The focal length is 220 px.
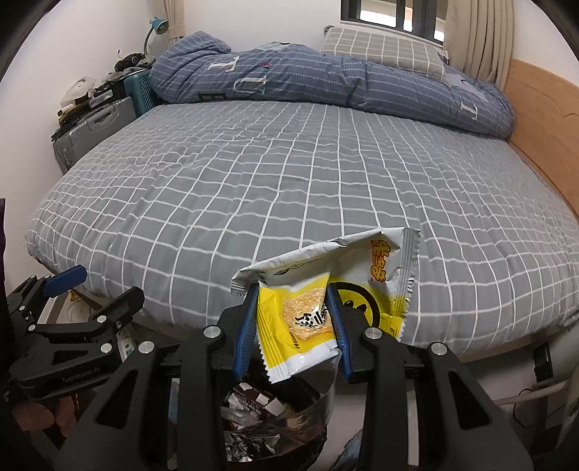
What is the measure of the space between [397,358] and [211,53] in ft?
4.318

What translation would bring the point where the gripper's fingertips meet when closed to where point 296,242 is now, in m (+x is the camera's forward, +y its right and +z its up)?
(0.125, 0.001, 0.029)

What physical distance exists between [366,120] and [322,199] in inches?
21.27

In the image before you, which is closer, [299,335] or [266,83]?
[299,335]

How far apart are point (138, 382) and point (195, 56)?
1263 mm

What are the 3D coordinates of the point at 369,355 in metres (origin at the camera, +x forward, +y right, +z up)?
(0.065, 0.025, -0.040)

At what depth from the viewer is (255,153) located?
1.410ft

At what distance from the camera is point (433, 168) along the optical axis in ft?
1.396

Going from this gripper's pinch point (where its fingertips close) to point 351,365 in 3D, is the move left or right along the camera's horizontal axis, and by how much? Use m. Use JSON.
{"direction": "right", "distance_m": 0.017}

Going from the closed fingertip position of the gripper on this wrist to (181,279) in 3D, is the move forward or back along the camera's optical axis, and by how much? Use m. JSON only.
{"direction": "forward", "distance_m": 0.100}

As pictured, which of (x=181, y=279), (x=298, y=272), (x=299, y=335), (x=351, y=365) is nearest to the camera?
(x=351, y=365)

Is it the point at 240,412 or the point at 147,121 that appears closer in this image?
the point at 240,412

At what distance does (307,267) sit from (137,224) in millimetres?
286

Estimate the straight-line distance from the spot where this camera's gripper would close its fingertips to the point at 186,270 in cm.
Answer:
16.4

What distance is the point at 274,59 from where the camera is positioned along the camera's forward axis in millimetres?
690

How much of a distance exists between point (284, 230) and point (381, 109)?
0.769 metres

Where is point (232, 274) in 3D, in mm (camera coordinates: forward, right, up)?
(231, -66, -40)

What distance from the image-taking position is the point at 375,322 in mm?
106

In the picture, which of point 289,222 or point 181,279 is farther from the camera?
point 289,222

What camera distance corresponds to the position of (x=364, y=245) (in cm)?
11.0

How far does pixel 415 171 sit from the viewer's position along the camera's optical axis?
40.4 cm

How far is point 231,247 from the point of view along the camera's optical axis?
251 mm

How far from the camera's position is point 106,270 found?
23.9 cm

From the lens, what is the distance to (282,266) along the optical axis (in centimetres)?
11.4

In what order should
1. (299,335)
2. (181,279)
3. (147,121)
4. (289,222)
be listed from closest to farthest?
(299,335) → (181,279) → (289,222) → (147,121)

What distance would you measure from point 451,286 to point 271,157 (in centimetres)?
37.4

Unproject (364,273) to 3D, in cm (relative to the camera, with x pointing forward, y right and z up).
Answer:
(11.4, 3.7, -2.0)
